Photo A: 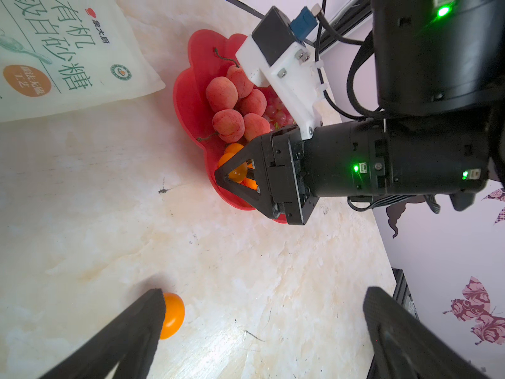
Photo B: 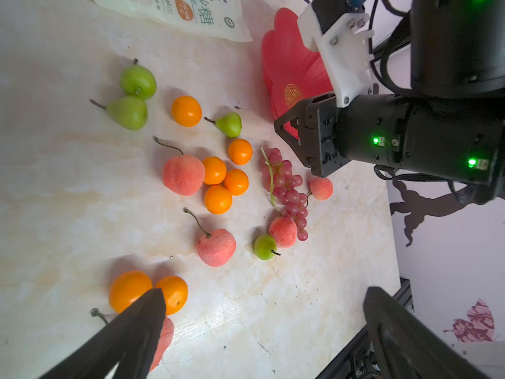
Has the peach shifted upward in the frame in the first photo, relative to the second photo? yes
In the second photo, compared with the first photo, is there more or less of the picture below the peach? less
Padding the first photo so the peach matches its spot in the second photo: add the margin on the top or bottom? top
